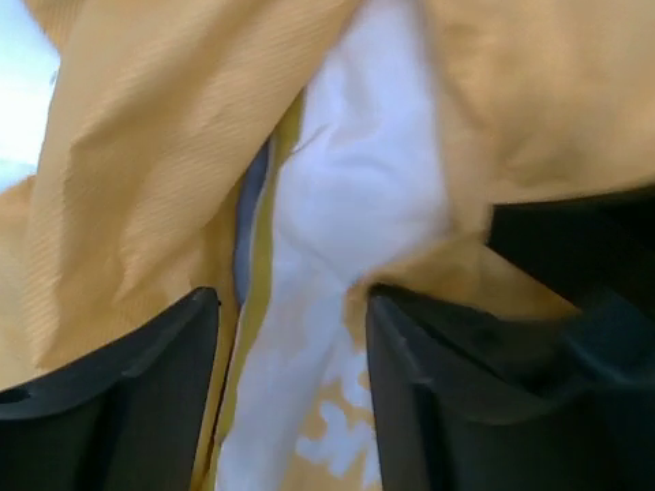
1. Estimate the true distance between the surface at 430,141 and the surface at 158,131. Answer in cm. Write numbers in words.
Eleven centimetres
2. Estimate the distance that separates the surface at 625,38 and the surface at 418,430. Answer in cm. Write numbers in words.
Twenty-three centimetres
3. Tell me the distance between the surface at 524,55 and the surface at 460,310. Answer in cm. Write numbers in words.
Twelve centimetres
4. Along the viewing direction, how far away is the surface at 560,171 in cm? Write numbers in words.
Twenty-five centimetres
